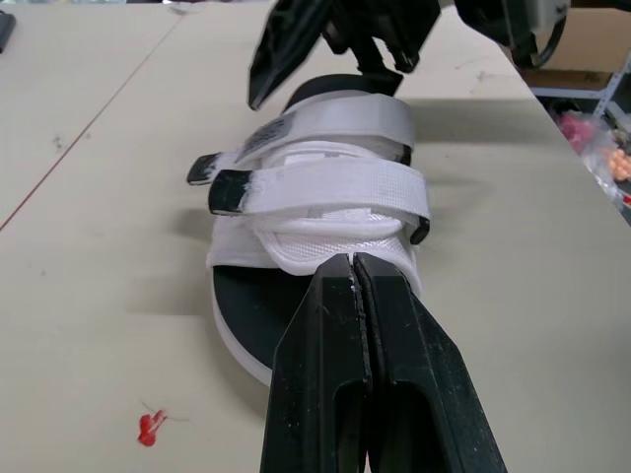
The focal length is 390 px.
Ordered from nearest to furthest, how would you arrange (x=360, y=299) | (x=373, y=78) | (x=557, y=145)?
(x=360, y=299), (x=373, y=78), (x=557, y=145)

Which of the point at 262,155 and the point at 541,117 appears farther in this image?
the point at 541,117

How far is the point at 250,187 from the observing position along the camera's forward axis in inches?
6.77

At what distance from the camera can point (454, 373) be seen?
0.061 metres

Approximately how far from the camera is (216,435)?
0.507ft

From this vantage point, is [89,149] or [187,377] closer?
[187,377]

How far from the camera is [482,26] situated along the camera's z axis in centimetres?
18.5

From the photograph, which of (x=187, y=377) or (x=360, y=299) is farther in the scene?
(x=187, y=377)

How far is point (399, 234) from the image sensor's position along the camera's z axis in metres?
0.164

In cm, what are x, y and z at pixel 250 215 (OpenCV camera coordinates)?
(-2.8, -0.9, 16.7)

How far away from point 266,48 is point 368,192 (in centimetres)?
9.1

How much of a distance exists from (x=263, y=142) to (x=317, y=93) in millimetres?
41

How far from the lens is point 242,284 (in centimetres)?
17.4

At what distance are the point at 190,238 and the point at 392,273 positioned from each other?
178mm

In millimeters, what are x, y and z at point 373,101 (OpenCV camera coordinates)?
(27, -66, 188)

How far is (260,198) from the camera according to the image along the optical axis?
167 mm

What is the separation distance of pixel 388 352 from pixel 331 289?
17mm

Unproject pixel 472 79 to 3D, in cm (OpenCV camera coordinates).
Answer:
(15.4, -15.6, 38.1)

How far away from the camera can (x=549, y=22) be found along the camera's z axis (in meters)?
0.152

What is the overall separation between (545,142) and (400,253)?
8.75 inches

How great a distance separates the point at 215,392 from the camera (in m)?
0.166

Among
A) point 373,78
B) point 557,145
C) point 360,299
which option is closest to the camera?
point 360,299
